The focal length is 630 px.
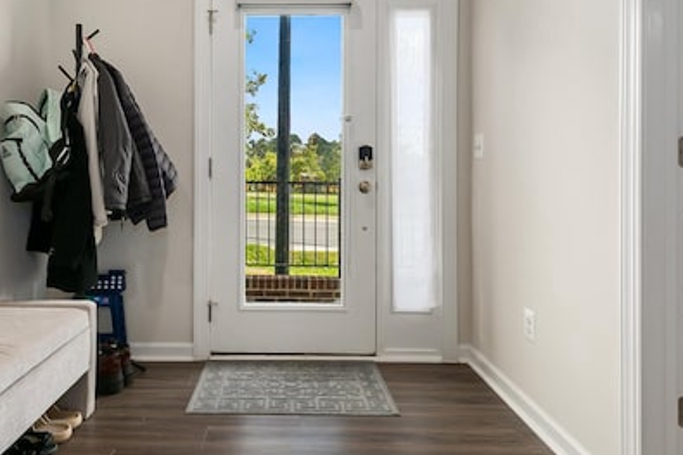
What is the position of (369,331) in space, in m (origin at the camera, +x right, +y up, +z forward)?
(0.14, -0.57, 3.60)

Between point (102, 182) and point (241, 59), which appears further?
point (241, 59)

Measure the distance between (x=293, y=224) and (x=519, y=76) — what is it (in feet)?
4.69

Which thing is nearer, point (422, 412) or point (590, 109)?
point (590, 109)

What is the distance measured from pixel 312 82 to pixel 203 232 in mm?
1039

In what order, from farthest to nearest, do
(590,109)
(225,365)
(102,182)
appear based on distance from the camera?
(225,365) > (102,182) > (590,109)

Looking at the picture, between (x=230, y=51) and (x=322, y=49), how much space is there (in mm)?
514

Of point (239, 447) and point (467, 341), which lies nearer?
point (239, 447)

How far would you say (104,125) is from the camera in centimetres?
280

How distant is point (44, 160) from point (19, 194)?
0.19 m

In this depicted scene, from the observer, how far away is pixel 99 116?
9.20 ft

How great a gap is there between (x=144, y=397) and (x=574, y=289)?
6.27 feet

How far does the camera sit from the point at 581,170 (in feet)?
7.42

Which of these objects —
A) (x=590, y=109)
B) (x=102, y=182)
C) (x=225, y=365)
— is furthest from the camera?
(x=225, y=365)

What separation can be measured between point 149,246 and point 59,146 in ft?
2.98

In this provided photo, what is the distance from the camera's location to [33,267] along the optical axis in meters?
3.11

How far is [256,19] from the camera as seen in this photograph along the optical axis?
11.2 ft

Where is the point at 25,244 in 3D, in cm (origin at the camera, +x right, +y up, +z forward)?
(-157, -9, 299)

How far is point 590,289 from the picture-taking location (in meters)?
2.24

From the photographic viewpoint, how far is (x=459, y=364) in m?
3.58

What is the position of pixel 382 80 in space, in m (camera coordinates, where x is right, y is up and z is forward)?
(0.23, 0.82, 3.49)

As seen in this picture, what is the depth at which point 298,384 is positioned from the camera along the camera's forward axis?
3130mm

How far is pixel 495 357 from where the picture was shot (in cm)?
323
